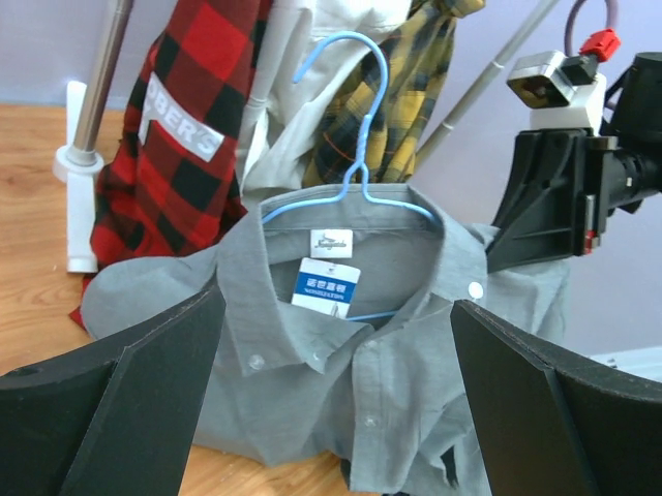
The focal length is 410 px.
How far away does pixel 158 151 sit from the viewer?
1.117 ft

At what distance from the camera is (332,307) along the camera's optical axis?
1.088ft

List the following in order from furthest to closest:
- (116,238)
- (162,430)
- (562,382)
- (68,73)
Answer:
(68,73) > (116,238) > (162,430) > (562,382)

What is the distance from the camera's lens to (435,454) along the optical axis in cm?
38.2

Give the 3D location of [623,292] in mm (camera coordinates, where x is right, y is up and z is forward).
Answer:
(527, -76, 736)

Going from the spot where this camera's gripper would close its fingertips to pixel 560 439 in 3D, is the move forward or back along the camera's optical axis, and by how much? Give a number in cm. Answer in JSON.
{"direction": "back", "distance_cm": 7.4}

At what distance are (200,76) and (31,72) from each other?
18.37 inches

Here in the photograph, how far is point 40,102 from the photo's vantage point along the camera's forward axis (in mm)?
605

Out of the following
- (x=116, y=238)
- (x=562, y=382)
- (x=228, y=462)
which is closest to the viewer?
(x=562, y=382)

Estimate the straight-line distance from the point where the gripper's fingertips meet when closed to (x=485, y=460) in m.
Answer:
0.07

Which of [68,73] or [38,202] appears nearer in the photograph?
[38,202]

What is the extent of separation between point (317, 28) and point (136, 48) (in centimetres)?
43.2

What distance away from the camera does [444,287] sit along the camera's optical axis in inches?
10.75

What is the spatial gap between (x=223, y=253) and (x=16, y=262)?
0.31 metres

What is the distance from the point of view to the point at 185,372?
113 millimetres

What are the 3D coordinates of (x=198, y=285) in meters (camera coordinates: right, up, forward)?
(-0.101, -0.025, 0.293)

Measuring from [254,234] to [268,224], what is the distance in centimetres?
2.6

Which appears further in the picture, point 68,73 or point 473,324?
point 68,73

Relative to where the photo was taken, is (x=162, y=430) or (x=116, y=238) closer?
(x=162, y=430)

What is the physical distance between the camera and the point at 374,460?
34.8 centimetres

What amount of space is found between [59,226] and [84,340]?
0.519ft

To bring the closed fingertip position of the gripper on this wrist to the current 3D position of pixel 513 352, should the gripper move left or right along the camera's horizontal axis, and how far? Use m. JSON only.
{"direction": "right", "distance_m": 0.042}

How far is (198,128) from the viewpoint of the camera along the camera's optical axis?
1.039 feet

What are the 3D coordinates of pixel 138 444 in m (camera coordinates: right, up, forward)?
(-0.044, -0.042, 0.087)

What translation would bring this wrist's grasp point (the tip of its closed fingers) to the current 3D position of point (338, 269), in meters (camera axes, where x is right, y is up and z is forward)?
(0.002, 0.005, 0.171)

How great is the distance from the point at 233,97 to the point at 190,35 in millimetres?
51

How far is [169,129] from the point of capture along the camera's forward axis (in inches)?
12.67
